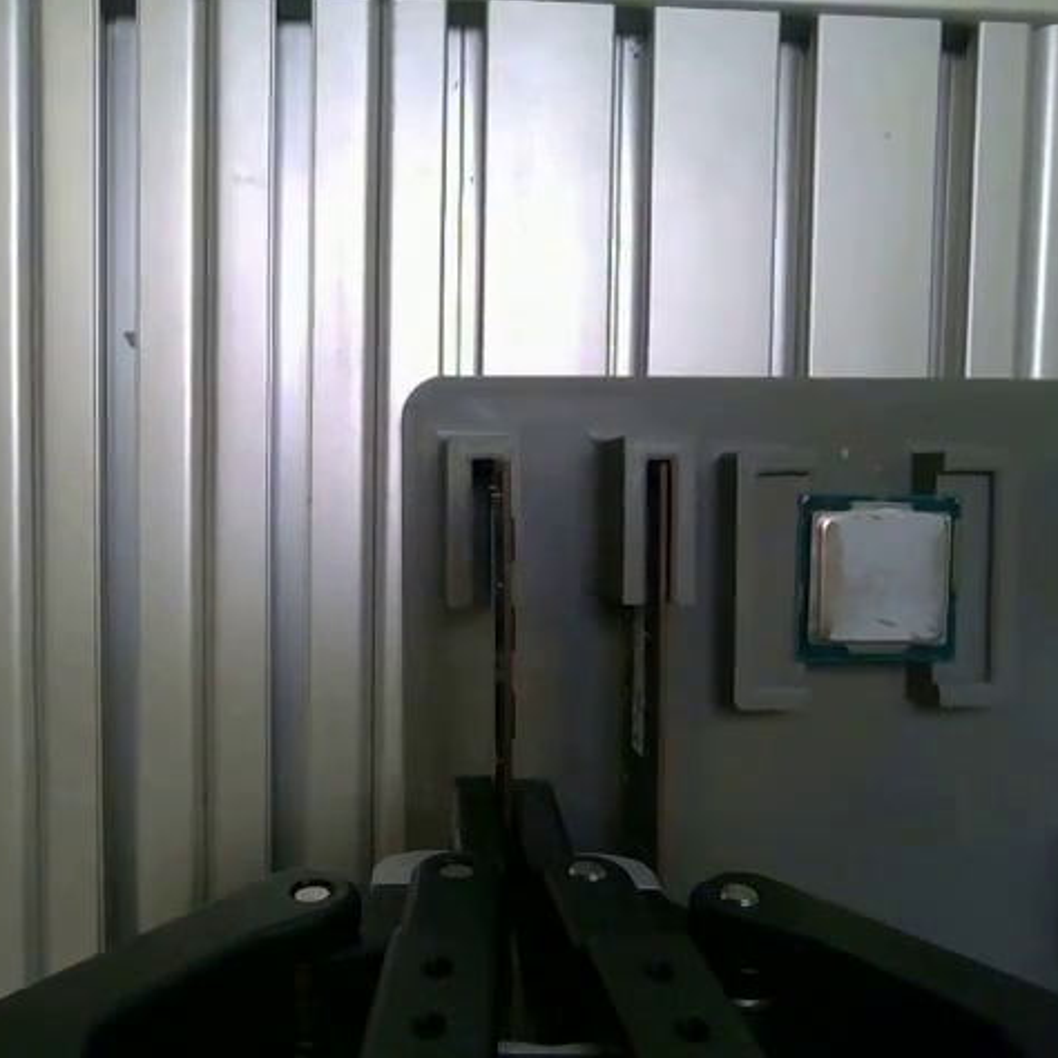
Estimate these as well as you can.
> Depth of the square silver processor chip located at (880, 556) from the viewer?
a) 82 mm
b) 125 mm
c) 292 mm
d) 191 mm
d)
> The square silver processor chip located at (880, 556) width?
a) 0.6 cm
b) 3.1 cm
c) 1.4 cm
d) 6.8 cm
b)
